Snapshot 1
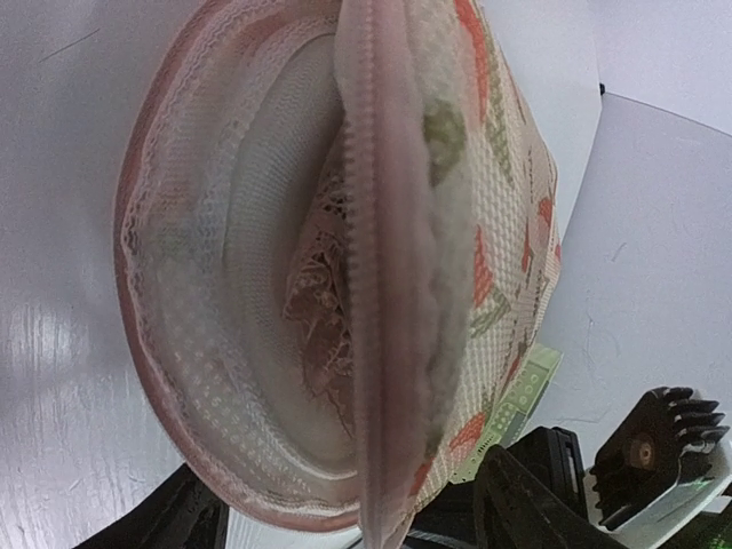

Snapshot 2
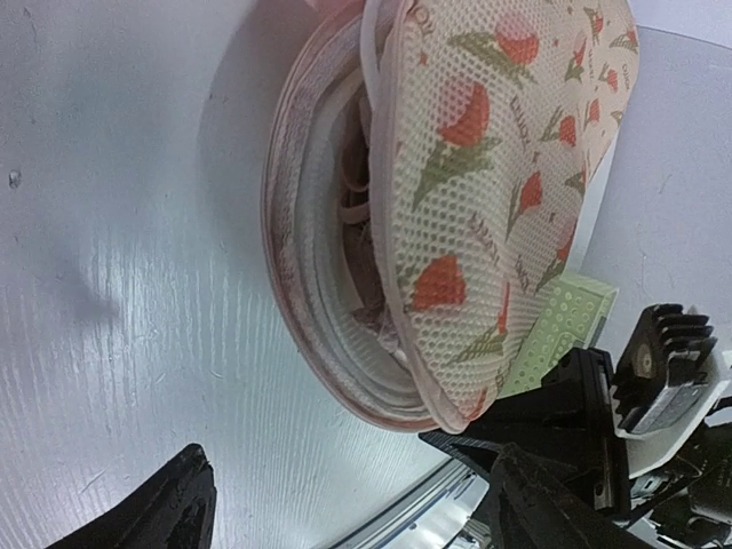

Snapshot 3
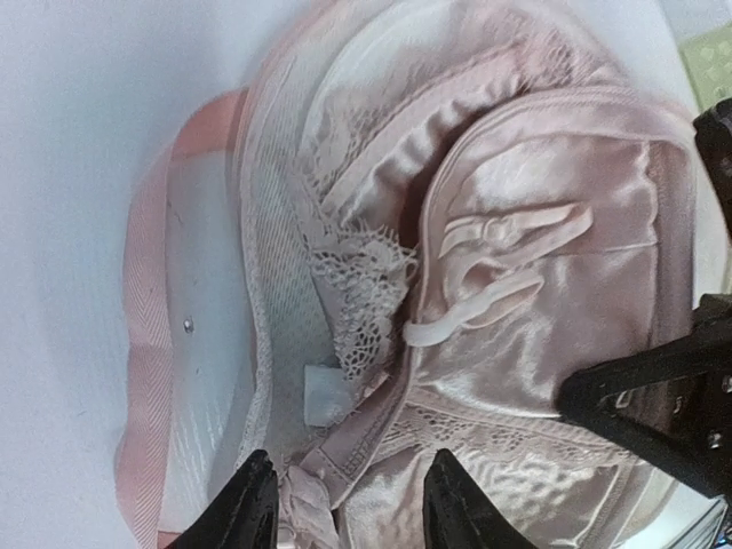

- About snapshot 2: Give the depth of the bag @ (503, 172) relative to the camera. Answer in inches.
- From where the picture was taken, the bag @ (503, 172) is about 4.5 inches away.
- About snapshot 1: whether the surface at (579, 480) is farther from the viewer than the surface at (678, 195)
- No
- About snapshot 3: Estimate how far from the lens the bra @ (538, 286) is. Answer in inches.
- From where the picture was taken, the bra @ (538, 286) is about 5.3 inches away.
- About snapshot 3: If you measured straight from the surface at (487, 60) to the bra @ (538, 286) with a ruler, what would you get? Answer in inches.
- Measured point to point, the surface at (487, 60) and the bra @ (538, 286) are 3.5 inches apart.
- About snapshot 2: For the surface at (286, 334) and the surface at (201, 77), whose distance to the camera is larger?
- Comparing how far the surface at (286, 334) and the surface at (201, 77) are from the camera, the farther is the surface at (286, 334).
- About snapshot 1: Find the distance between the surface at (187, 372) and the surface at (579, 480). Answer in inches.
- The vector from the surface at (187, 372) to the surface at (579, 480) has a length of 6.6 inches.
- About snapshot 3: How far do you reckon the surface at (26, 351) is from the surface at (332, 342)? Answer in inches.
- The surface at (26, 351) and the surface at (332, 342) sit about 4.7 inches from each other.
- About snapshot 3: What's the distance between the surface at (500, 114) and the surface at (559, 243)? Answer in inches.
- From the surface at (500, 114) to the surface at (559, 243) it is 2.1 inches.
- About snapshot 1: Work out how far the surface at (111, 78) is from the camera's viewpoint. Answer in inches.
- From the lens, the surface at (111, 78) is about 2.7 inches away.
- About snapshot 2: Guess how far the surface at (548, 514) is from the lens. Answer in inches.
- From the lens, the surface at (548, 514) is about 2.4 inches away.
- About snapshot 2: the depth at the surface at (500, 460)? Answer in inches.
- The range from the camera to the surface at (500, 460) is 3.5 inches.
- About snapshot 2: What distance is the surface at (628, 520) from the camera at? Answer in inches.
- The distance from the camera to the surface at (628, 520) is 5.0 inches.
